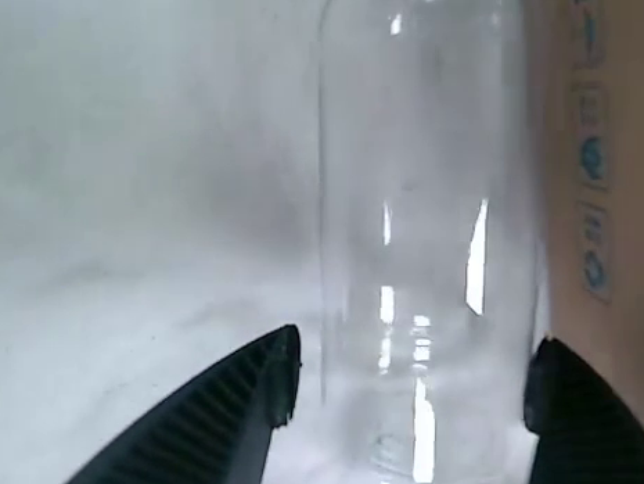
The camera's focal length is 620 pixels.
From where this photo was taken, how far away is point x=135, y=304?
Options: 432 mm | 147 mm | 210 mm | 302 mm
147 mm

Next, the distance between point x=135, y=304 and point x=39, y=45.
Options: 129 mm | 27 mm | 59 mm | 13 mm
59 mm

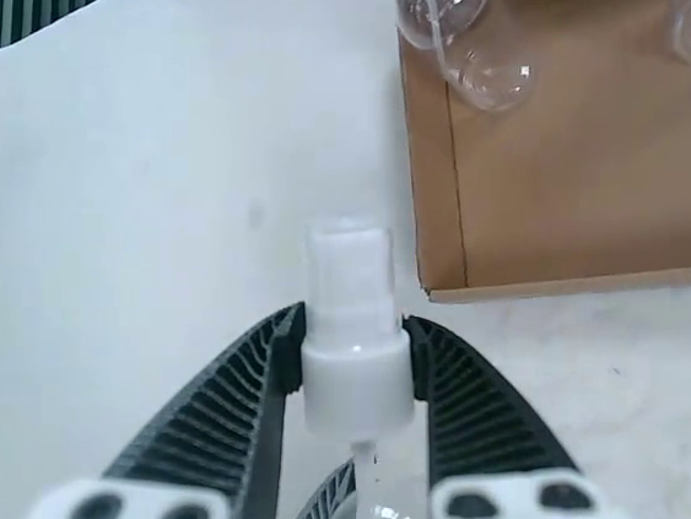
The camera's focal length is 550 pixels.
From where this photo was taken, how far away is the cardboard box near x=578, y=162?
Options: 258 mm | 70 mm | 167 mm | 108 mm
258 mm

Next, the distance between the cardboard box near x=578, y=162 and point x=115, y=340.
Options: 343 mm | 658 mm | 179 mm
343 mm

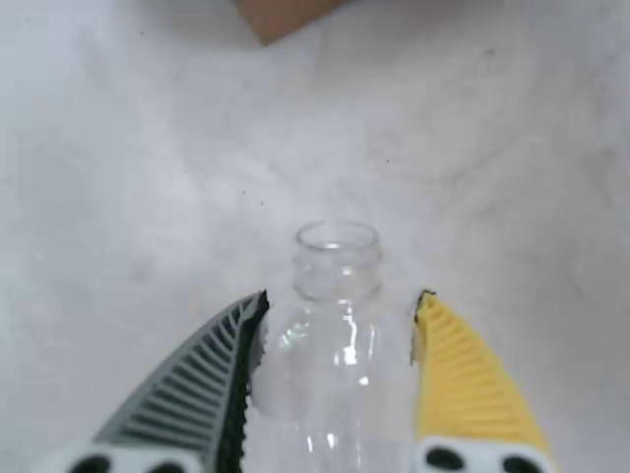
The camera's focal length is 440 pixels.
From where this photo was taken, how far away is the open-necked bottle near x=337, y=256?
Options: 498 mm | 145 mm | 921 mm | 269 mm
145 mm

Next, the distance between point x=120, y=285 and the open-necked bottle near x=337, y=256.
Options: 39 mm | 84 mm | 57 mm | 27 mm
84 mm

